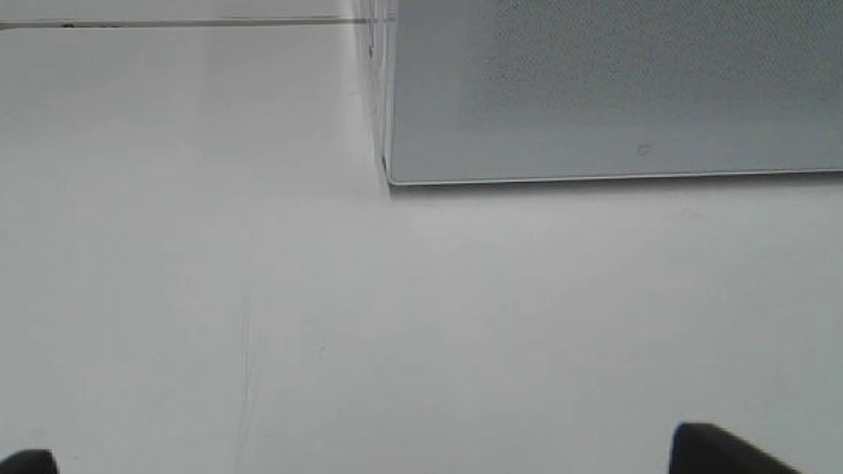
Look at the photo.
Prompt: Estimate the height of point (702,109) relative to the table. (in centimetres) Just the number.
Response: 6.7

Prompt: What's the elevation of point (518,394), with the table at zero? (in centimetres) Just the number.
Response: 0.0

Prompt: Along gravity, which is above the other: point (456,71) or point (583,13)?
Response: point (583,13)

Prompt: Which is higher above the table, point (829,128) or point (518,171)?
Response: point (829,128)

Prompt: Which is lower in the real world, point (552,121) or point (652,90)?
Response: point (552,121)

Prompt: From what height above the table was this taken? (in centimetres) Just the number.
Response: 35.9

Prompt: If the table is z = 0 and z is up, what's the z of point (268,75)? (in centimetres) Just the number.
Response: 0.0

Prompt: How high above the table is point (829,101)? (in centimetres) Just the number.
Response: 7.0

